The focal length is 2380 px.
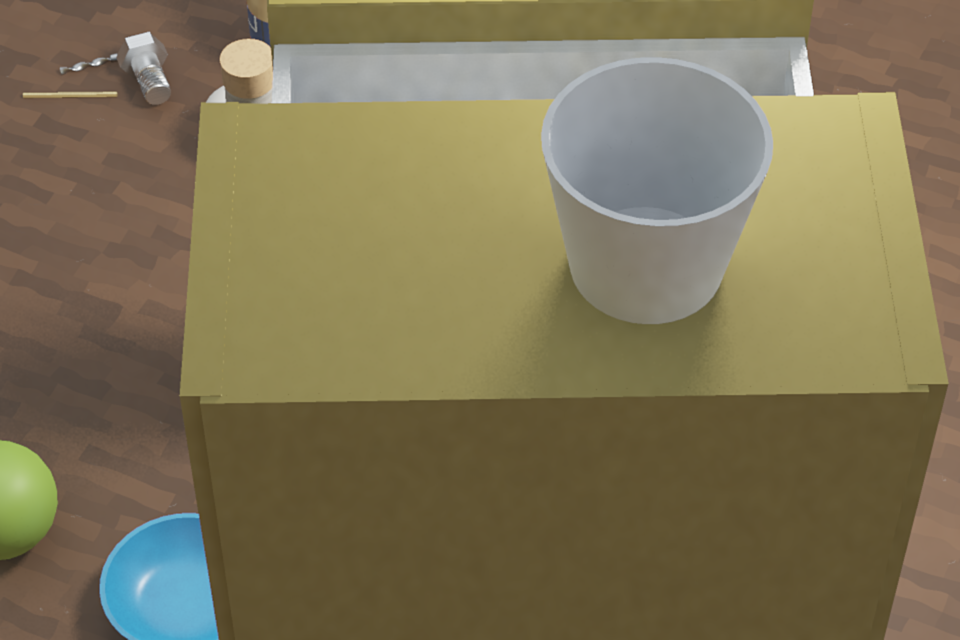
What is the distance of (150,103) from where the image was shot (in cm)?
171.4

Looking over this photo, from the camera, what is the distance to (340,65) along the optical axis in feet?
3.750

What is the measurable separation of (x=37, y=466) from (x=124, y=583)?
0.089m

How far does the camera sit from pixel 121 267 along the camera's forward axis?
64.15 inches

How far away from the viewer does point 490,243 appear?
100.4 centimetres

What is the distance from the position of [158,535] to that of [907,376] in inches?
25.21

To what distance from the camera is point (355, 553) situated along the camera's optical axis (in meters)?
1.037

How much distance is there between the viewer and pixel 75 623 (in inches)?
57.08

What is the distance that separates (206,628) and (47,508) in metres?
0.122

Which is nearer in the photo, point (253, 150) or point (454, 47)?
point (253, 150)

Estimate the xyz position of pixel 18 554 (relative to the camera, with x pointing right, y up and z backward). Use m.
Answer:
(-0.283, -0.144, -1.459)

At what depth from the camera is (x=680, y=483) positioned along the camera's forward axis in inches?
39.41

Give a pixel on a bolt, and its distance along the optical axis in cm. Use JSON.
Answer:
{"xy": [146, 66], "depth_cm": 171.6}

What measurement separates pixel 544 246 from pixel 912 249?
0.155m

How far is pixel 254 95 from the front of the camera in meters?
1.334

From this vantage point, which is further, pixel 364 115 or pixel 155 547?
pixel 155 547

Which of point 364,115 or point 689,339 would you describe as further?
point 364,115

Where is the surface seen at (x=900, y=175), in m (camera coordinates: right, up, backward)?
(0.182, 0.062, -1.029)
